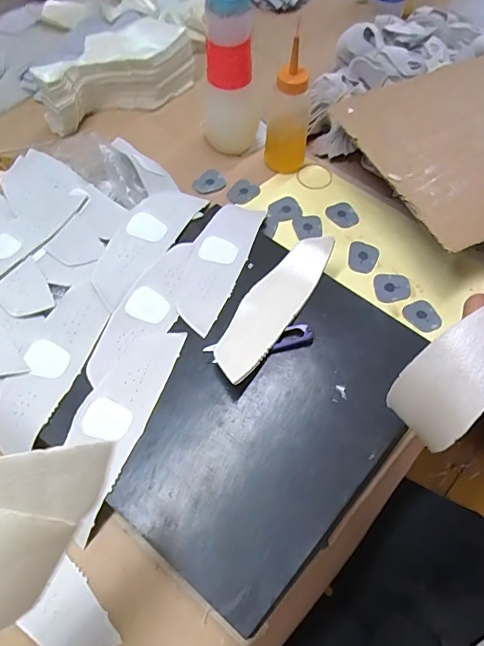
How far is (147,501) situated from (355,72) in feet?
1.956

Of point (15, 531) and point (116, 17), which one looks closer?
point (15, 531)

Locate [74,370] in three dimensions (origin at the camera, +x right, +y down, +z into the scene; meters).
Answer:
(-0.150, 0.043, 0.419)

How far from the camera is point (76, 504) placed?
0.243m

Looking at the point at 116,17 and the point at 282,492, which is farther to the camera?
the point at 116,17

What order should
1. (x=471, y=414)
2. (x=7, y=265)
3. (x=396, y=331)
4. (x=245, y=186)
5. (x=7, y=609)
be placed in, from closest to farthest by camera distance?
(x=7, y=609) → (x=471, y=414) → (x=396, y=331) → (x=7, y=265) → (x=245, y=186)

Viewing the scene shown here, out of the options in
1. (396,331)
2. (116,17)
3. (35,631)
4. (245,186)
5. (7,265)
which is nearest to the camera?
(35,631)

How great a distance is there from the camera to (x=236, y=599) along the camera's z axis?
32.1cm

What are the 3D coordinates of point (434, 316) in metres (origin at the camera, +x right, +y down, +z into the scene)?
(0.202, -0.007, 0.474)

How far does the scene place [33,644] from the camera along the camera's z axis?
32.5 cm

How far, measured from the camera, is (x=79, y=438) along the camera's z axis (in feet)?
1.266

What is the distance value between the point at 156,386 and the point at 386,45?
577mm

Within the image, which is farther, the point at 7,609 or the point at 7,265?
the point at 7,265

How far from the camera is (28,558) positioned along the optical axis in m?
0.210

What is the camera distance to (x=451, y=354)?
270 millimetres

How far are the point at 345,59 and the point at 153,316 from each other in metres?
0.497

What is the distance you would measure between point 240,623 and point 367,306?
30.0 cm

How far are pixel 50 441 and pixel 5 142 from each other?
0.441 m

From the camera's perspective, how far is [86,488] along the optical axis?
252 millimetres

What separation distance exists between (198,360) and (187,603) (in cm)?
19.9

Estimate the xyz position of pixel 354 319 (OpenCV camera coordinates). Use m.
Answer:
(0.111, -0.003, 0.449)

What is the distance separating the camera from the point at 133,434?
38.9cm

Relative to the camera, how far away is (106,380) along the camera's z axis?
0.413 meters
